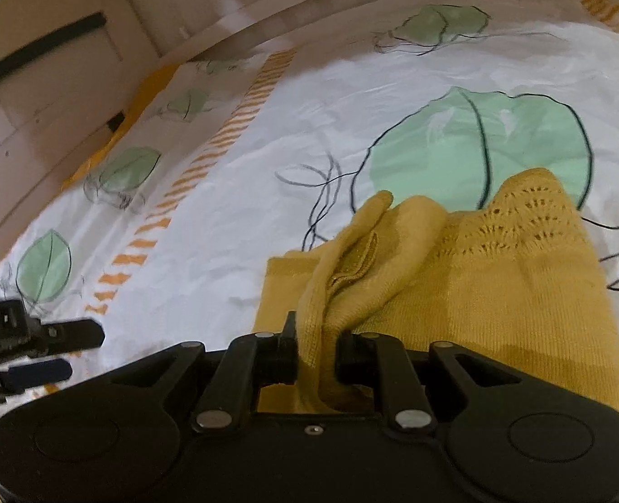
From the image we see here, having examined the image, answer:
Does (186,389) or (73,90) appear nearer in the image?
(186,389)

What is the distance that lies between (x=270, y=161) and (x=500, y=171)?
0.972 ft

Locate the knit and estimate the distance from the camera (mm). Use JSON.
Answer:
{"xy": [493, 272], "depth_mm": 134}

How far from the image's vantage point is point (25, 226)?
63.4cm

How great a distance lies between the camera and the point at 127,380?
69 mm

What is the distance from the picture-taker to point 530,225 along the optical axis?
0.14 metres

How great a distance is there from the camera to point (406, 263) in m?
0.14

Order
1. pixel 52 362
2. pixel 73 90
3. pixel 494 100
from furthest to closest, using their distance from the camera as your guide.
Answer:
pixel 73 90 → pixel 494 100 → pixel 52 362

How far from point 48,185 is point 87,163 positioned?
13.2 centimetres

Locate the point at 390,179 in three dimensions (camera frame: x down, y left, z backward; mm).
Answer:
(-66, -74, -301)

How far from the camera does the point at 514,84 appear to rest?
0.32m

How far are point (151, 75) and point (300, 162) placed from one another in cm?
88.7

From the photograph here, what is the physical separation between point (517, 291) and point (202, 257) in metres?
0.30

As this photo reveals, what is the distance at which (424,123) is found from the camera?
0.33m

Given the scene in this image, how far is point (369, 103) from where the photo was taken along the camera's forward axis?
17.52 inches

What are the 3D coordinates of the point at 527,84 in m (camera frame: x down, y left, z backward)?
(-0.200, -0.262, -0.310)

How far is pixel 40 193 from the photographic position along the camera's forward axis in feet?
2.23

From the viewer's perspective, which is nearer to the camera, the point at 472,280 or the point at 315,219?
the point at 472,280
